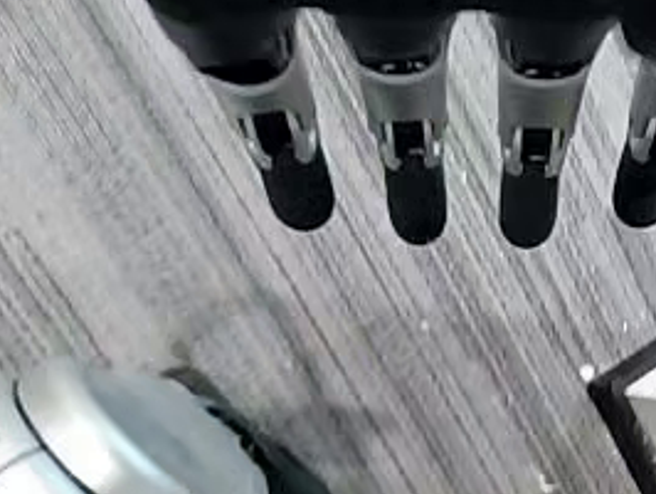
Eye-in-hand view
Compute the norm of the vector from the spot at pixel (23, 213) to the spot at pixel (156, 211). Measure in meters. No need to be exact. 0.08
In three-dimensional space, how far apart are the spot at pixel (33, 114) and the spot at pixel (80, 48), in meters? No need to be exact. 0.06
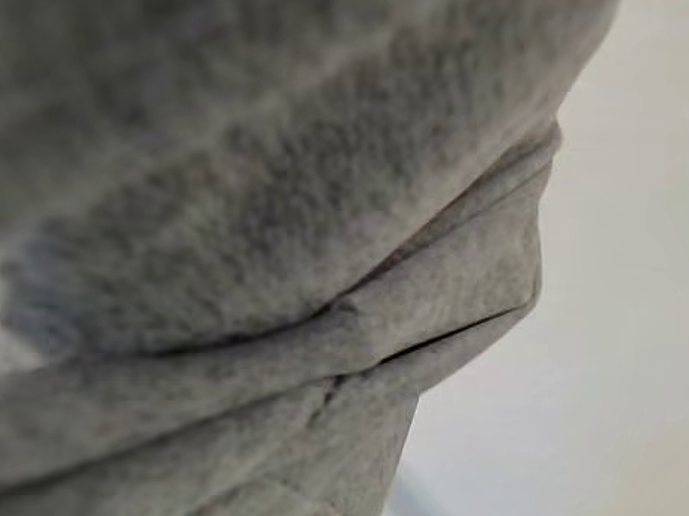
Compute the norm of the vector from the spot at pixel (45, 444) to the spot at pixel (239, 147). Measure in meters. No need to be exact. 0.04
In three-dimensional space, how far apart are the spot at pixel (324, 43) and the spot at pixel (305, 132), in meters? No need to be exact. 0.01
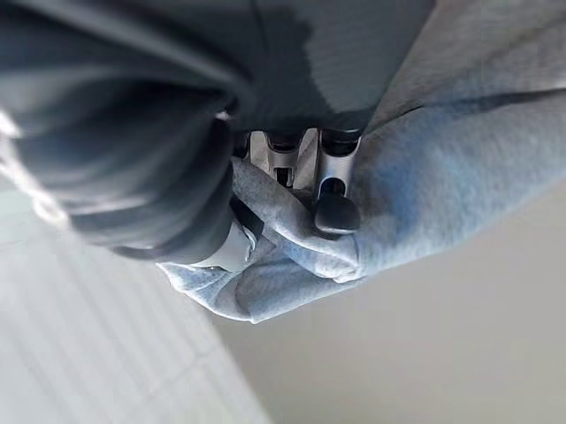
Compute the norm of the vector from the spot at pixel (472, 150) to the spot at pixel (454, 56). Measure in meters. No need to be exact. 0.04
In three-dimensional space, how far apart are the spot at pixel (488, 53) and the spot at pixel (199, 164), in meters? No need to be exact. 0.12
